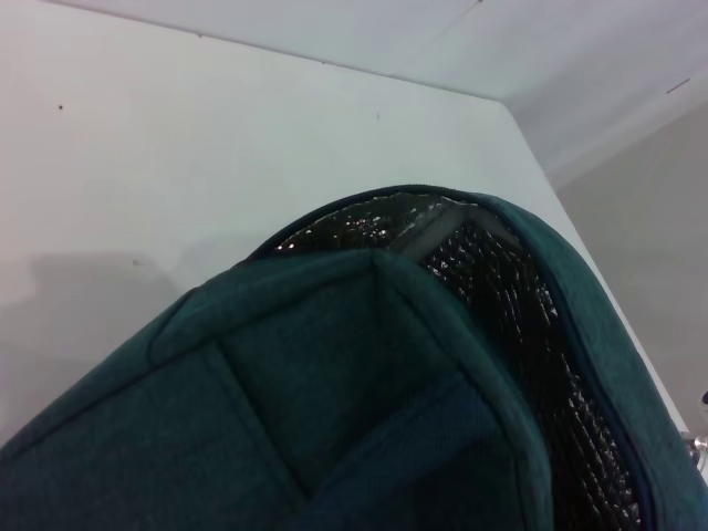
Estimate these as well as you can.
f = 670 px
Query: Which is the far one, point (687, 262) or point (366, 24)?
[1] point (366, 24)
[2] point (687, 262)
Result: 2
Query: Is point (433, 152) located more distant from the camera compared to point (47, 330)?
[1] Yes
[2] No
Result: 1
Query: Taking point (47, 233) as the reference, how far behind it is point (402, 147) in depth?
[1] 18.6 cm
[2] 11.9 cm
[3] 45.3 cm
[4] 29.0 cm
Result: 4
Query: Is the camera more than 20 cm away from point (124, 169)?
[1] No
[2] Yes
Result: 2
